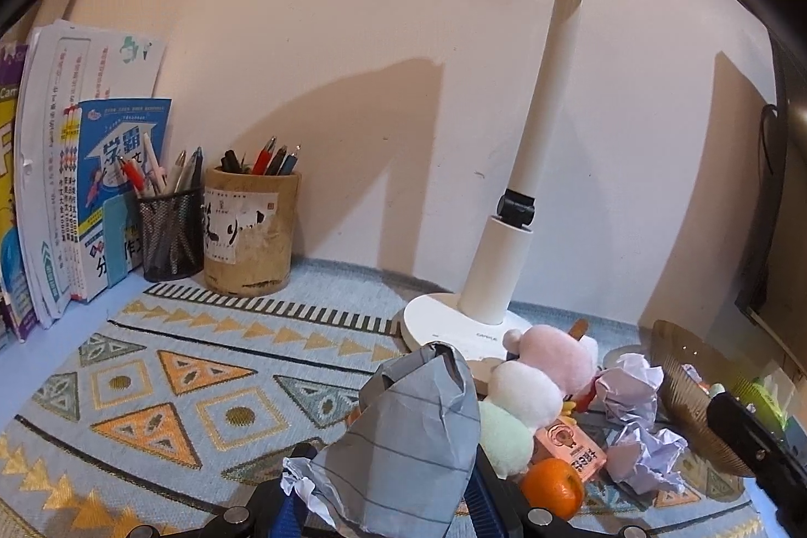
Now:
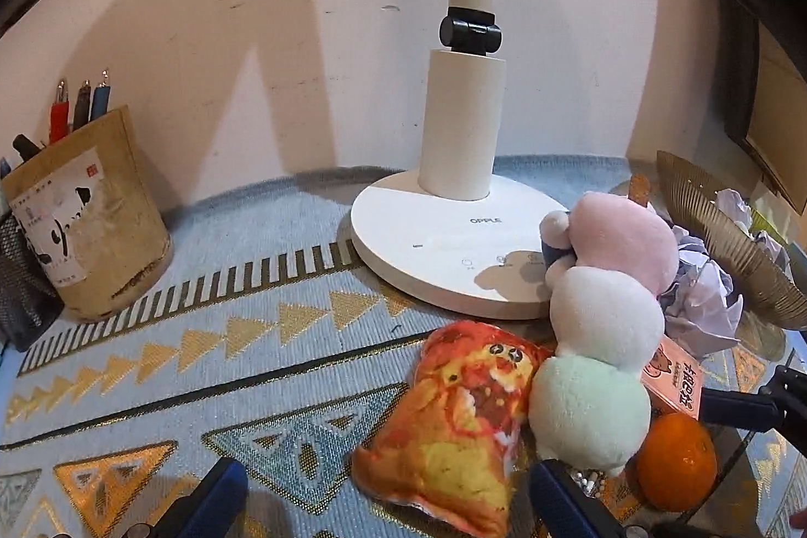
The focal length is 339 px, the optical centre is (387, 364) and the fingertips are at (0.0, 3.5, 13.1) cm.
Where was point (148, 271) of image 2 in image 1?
[270, 284]
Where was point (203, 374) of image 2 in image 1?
[286, 350]
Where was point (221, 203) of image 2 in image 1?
[329, 267]
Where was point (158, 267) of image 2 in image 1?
[277, 285]
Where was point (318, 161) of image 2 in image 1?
[400, 267]
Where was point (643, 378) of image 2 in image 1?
[537, 434]
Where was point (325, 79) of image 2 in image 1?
[422, 212]
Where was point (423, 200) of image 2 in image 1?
[453, 313]
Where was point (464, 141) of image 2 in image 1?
[490, 283]
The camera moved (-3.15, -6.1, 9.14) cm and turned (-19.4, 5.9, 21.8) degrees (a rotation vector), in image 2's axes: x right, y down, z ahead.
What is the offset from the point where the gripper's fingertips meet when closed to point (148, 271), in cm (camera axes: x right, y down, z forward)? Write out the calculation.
Match in image 1: (270, 284)
Lens distortion: too large to triangulate
Estimated depth ≈ 16.8 cm
Right of the camera ≈ -15.0 cm
Down from the camera ≈ -5.8 cm
Offset = (right, down, depth) − fingertips = (-15.0, -5.8, 16.8) − (0.0, 3.5, 13.1) = (-15.0, -9.3, 3.7) cm
Between the fingers? no
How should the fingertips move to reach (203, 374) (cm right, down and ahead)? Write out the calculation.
Match in image 1: (286, 350)
Lens distortion: large, but it mostly cancels out here
With the camera's turn undone = (286, 350) rotated by (19.4, -5.9, -21.8) degrees = (220, 280)
Shift in y = 280 − 374 = -94 px
Pixels from centre = 280 − 364 = -84 px
Depth = (focal length × move down − pixels from centre × move ahead) ÷ shift = (339 × (-6.1) − (-84) × 9.14) ÷ (-94) = (-2067.9 − (-767.76)) ÷ (-94) = -1300.14 ÷ (-94) = 13.8 cm
Right of the camera ≈ -8.4 cm
Down from the camera ≈ 0.4 cm
Offset = (right, down, depth) − fingertips = (-8.4, 0.4, 13.8) − (0.0, 3.5, 13.1) = (-8.4, -3.1, 0.7) cm
Between the fingers? no
